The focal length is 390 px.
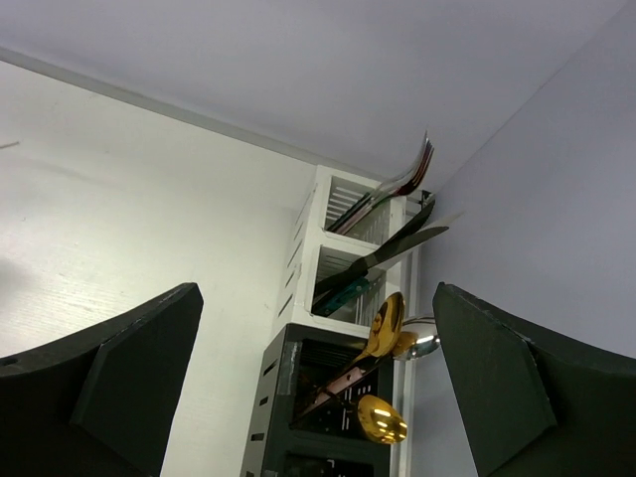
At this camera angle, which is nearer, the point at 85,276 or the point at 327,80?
the point at 85,276

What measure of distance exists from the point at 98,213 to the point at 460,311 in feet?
1.574

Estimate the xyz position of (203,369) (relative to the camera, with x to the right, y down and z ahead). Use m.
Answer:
(-0.125, 0.148, 0.437)

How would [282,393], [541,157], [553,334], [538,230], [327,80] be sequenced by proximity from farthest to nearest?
[327,80] → [541,157] → [538,230] → [282,393] → [553,334]

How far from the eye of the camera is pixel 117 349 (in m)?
0.090

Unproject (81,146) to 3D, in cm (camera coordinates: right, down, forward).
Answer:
(-30.8, -12.0, 51.4)

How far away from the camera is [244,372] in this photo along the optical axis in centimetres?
44.8

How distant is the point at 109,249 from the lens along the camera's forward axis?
46.5 centimetres

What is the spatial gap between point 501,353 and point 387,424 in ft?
0.888

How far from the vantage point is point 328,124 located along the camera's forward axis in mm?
587

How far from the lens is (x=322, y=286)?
0.439 m

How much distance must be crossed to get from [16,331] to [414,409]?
1.572ft

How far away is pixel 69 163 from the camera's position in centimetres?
49.8

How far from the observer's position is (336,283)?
1.386 ft

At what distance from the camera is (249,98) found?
1.868 ft

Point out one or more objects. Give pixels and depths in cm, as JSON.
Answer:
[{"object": "black slotted holder", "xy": [273, 398], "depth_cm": 32.3}, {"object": "white slotted rectangular holder", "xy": [338, 214], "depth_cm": 49.6}]

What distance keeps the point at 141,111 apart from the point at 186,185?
0.139 meters

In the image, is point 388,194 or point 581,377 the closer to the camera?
point 581,377
